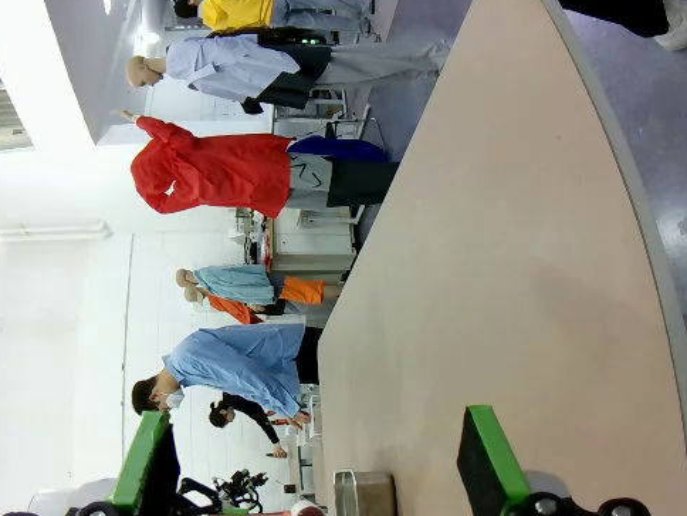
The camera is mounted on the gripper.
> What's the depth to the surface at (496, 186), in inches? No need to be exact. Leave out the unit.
15
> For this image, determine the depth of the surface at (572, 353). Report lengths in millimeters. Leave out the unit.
287
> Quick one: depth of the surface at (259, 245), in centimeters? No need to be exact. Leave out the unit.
473
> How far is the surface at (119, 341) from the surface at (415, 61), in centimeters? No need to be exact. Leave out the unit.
363
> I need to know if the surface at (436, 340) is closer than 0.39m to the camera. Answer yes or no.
no
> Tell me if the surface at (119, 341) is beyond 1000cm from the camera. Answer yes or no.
no
